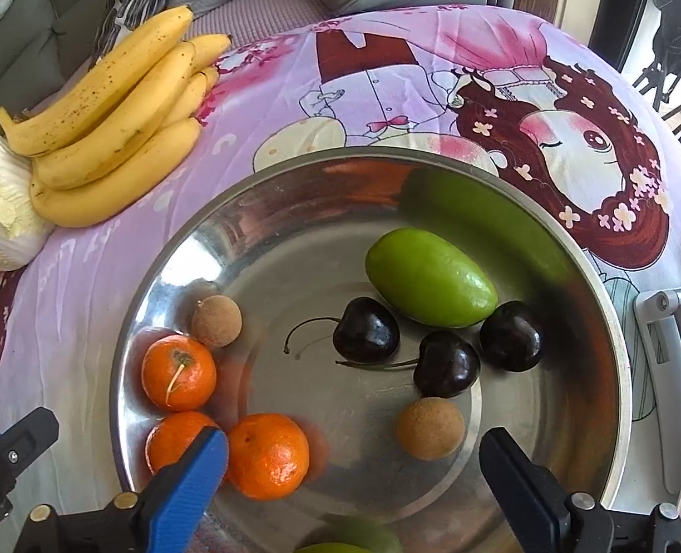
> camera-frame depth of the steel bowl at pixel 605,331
About 10.4 cm.
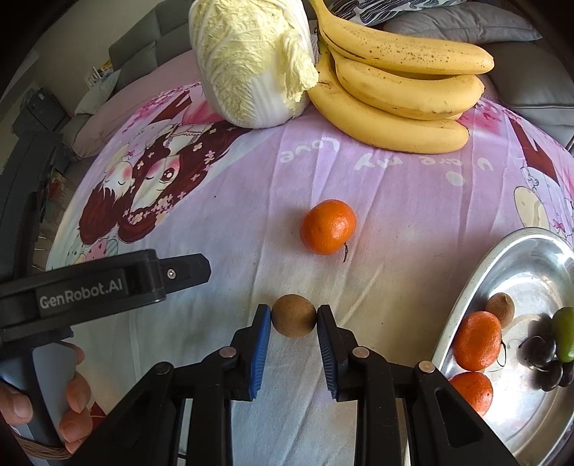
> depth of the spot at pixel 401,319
About 12.0 cm.
